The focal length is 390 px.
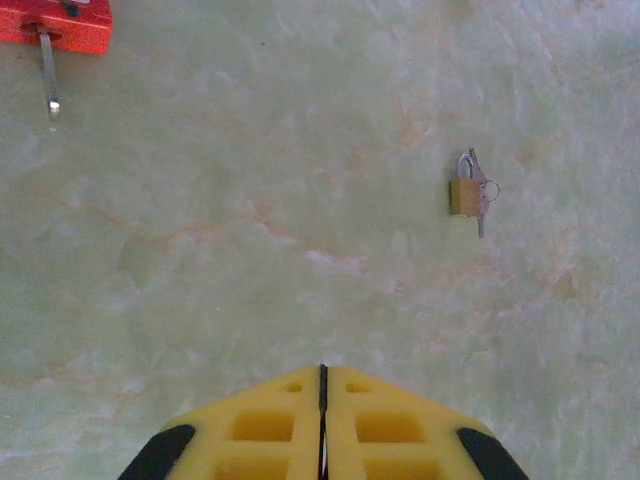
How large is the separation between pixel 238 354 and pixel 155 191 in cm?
7.6

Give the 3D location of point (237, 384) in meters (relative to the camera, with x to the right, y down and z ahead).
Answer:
(-0.036, 0.062, 0.169)

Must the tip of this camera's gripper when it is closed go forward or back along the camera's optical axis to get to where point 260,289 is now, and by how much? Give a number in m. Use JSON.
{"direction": "forward", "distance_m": 0.082}

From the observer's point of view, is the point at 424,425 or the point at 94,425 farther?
the point at 94,425

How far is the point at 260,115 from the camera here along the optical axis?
0.180 m

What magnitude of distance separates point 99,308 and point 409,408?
0.385 feet

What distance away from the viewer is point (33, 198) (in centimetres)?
12.8

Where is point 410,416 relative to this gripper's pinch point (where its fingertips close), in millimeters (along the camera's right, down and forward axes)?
(15, 1, -27)

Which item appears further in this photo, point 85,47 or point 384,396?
point 85,47

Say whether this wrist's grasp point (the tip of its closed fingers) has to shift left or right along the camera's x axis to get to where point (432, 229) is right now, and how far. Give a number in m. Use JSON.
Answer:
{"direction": "right", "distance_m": 0.070}

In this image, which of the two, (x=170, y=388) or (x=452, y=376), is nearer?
(x=170, y=388)

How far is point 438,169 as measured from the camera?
0.836 ft

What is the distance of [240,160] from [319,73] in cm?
6.7

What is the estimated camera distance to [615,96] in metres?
0.456

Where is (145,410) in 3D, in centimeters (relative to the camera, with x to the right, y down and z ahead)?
(-6.6, 6.4, 14.7)

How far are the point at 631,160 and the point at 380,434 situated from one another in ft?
1.878

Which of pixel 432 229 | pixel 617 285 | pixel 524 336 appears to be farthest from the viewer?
pixel 617 285

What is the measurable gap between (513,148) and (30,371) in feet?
1.090

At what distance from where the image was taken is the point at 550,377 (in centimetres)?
33.9

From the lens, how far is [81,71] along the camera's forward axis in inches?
5.42

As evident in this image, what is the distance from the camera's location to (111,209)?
0.466 ft

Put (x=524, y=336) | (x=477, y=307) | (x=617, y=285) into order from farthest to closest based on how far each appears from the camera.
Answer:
(x=617, y=285) > (x=524, y=336) > (x=477, y=307)

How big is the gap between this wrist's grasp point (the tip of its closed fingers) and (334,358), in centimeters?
11.0

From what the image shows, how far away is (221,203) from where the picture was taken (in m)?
0.167

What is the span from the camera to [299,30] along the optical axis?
194 mm

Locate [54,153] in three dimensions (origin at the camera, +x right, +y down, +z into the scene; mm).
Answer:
(-90, -29, 132)

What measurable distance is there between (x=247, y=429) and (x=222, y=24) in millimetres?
164
